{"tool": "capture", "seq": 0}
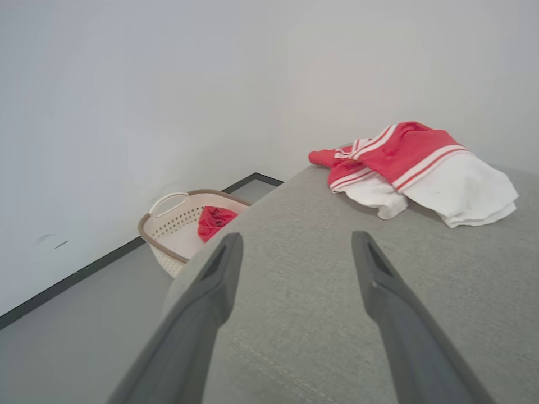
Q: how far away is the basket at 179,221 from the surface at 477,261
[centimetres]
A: 72.6
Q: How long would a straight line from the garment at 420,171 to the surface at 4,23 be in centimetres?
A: 74.3
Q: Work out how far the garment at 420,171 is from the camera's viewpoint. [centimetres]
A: 31.2
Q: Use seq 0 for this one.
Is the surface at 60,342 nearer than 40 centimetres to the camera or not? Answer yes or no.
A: no
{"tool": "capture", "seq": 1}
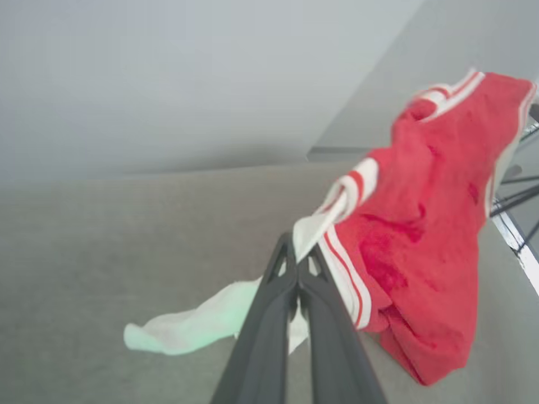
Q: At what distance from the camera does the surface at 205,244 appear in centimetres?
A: 26.4
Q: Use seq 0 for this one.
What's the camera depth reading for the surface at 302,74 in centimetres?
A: 80.4
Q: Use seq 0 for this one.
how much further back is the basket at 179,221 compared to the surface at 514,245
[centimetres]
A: 55.7
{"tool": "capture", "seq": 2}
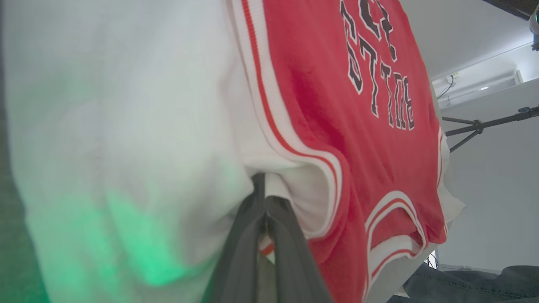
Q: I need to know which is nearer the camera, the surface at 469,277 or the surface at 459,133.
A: surface at 469,277
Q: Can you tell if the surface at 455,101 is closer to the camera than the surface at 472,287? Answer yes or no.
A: no
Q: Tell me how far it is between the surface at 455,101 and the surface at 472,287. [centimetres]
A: 112.4
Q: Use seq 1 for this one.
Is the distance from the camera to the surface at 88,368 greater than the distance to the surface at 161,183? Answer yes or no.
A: no
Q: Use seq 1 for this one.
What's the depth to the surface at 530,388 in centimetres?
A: 35.6
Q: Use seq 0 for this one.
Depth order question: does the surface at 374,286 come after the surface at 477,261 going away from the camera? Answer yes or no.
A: no
